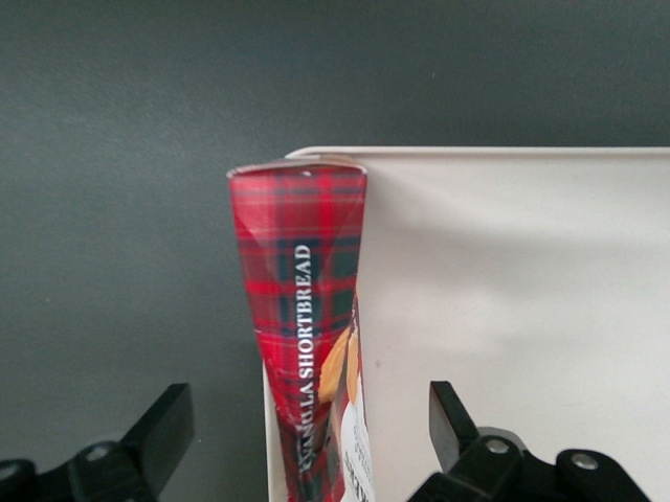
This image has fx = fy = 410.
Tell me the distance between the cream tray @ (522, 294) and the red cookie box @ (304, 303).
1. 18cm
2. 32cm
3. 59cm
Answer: 1
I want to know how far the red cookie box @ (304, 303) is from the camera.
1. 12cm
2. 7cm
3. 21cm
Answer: 1
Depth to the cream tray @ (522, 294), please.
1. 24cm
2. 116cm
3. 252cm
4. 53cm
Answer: 1
